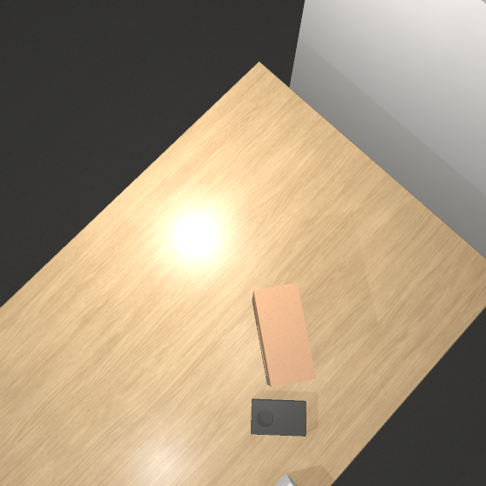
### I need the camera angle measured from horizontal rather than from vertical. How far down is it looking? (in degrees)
78°

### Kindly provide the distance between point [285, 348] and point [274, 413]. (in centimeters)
14.6 cm

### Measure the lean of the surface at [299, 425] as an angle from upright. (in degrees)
90°

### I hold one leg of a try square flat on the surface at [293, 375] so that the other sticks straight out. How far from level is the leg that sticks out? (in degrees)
90°

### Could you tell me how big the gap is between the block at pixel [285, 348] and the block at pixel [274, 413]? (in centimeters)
2.5 cm

